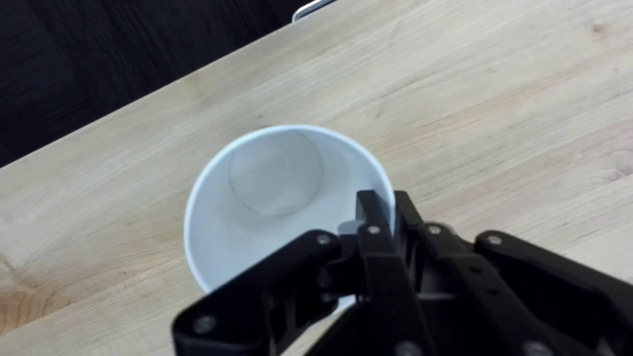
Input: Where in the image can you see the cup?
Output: (277, 172)
